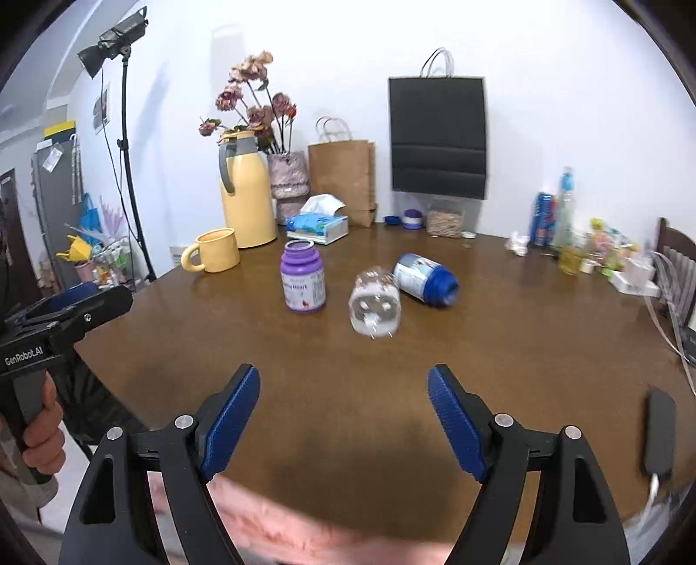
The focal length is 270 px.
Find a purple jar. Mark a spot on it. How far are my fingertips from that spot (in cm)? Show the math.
Where the fingertips would meet: at (347, 368), depth ≈ 12.9 cm
Purple jar: at (303, 277), depth ≈ 36.9 cm
Forward = object depth - fingertip depth = 36.9 - 12.9 = 24.0 cm
Right of the fingertips ≈ -5.8 cm
Down from the fingertips ≈ -6.0 cm
Straight-line distance = √(forward² + right² + down²) = √(24.0² + (-5.8)² + (-6.0)²) = 25.4 cm
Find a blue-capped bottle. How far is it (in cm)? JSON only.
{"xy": [424, 273], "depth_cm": 37.8}
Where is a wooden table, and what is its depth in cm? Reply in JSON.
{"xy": [500, 348], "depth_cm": 30.7}
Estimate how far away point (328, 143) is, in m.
0.711
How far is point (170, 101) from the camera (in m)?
0.815
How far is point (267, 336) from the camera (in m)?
0.356
